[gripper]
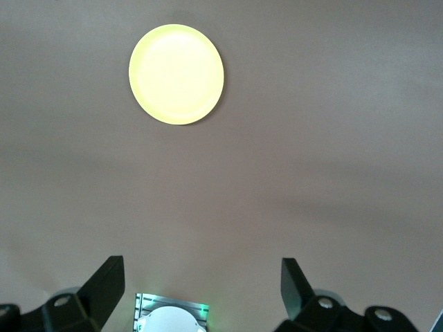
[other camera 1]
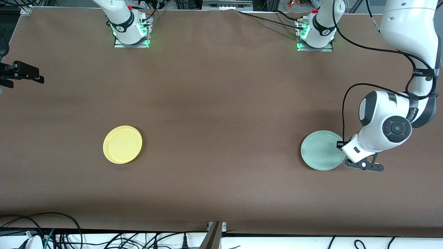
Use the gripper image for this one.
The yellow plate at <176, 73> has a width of 0.19 metres.
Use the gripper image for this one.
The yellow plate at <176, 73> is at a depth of 0.53 metres.
